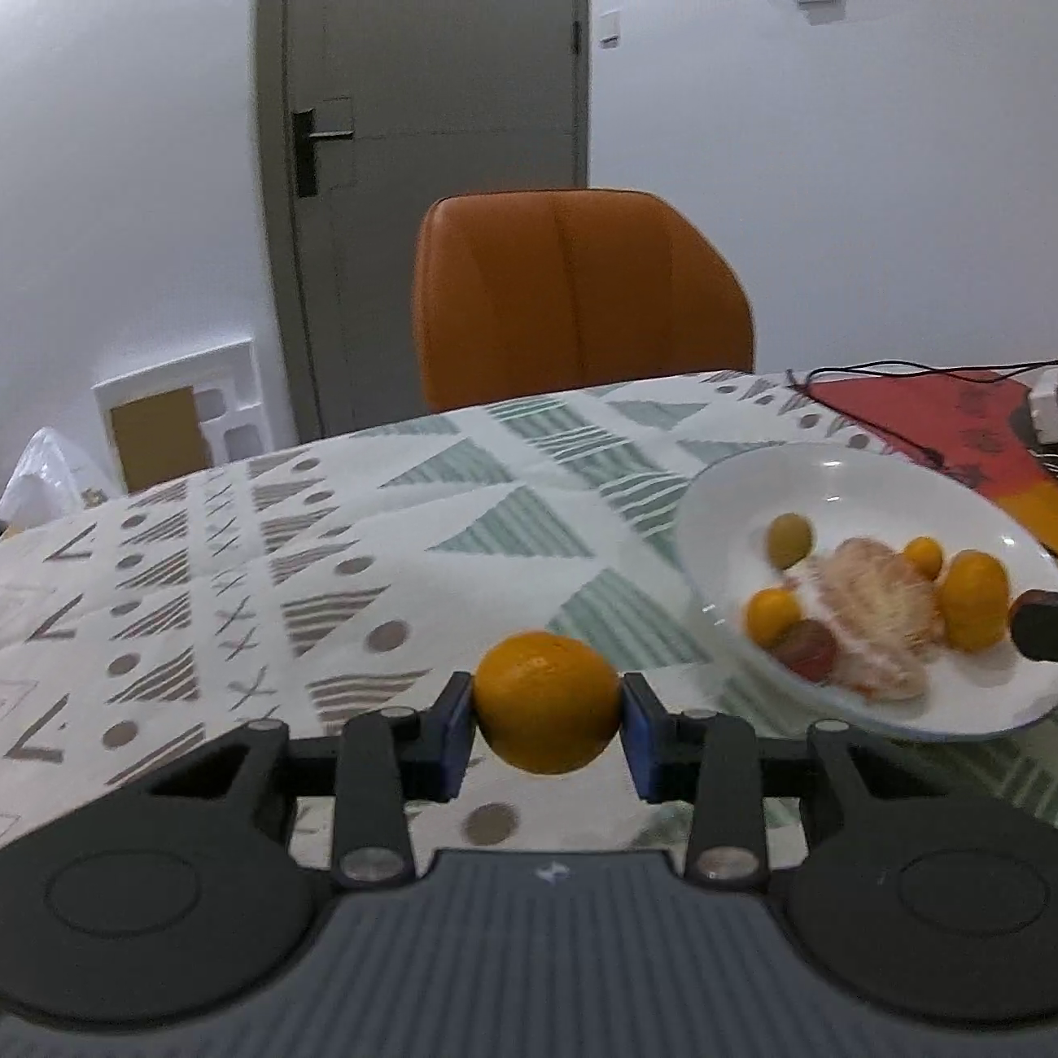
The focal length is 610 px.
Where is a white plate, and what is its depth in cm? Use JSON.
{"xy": [894, 501], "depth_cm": 30.0}
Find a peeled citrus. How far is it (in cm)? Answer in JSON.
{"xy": [975, 585], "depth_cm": 21.7}
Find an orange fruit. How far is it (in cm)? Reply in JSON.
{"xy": [546, 696], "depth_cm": 12.8}
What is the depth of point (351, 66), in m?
1.081
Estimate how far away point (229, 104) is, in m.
1.008
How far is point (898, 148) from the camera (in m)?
0.686
